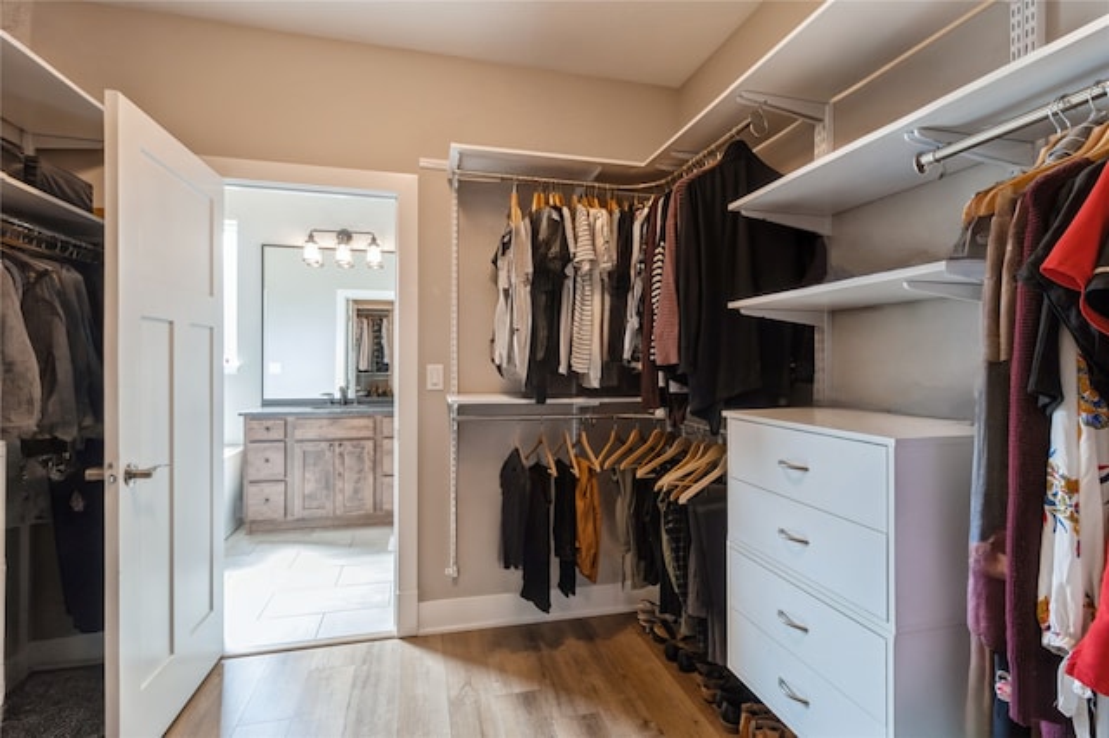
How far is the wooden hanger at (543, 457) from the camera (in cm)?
241.2
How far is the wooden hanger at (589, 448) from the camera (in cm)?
235.5
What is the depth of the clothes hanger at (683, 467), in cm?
197.3
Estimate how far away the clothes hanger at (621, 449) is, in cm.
235.2
